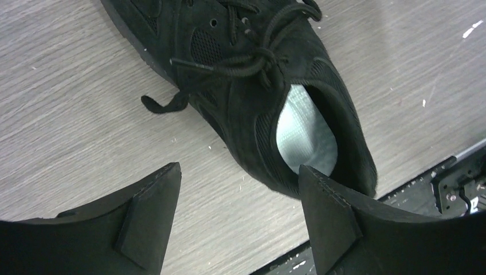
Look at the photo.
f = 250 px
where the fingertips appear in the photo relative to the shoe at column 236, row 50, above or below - Below.
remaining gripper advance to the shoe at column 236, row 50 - 3.9 centimetres.
